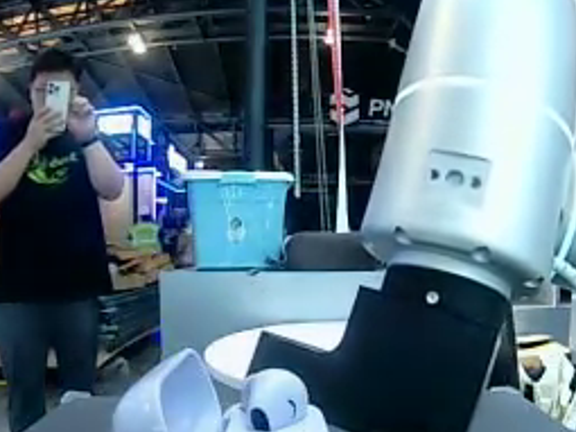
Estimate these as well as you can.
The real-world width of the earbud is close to 14 millimetres.
